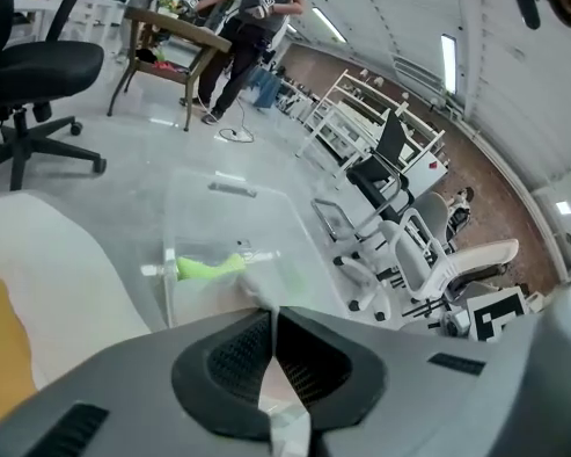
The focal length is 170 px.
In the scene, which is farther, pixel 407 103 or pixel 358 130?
pixel 407 103

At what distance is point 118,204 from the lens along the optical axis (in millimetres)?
490

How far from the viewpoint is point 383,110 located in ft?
10.600

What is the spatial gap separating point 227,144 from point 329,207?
107.2cm

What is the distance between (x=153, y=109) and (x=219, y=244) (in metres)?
1.224

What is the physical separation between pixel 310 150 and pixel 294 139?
1.166 feet

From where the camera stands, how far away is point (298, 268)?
602 mm

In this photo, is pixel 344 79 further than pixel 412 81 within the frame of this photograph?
Yes

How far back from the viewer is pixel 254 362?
8.3cm

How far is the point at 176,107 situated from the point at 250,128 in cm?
88.0

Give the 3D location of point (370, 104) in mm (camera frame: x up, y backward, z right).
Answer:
(2904, -3417, 2067)

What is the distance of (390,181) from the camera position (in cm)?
319.0

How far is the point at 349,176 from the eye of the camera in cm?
126.1

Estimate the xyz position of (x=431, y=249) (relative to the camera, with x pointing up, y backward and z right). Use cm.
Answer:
(-17.2, -111.4, 109.5)

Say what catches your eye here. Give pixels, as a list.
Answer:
- table [173,29]

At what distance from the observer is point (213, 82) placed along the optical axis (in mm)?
1182

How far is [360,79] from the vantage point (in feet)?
11.416

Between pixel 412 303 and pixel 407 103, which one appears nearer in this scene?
pixel 412 303
